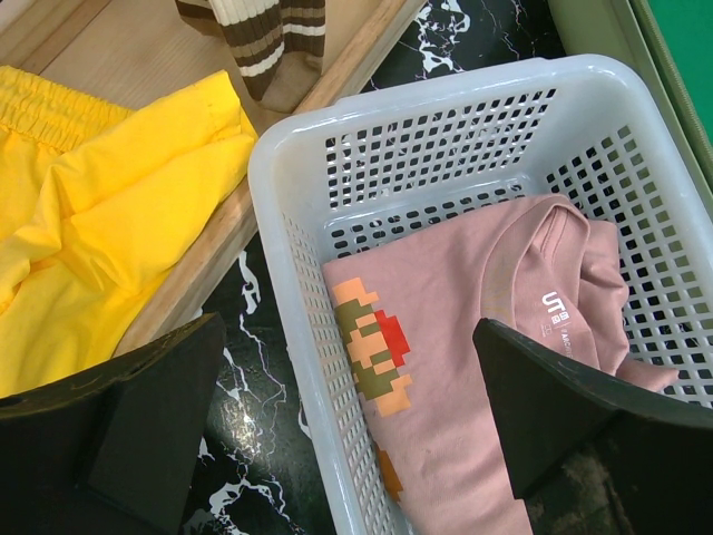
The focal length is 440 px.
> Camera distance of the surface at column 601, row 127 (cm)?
~30.0 centimeters
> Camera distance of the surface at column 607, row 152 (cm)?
~30.2 centimeters
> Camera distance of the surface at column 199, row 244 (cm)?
~28.9 centimeters
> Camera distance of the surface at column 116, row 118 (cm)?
~31.0 centimeters
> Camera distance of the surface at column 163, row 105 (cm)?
~26.1 centimeters
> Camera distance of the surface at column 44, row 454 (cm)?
~6.1 centimeters
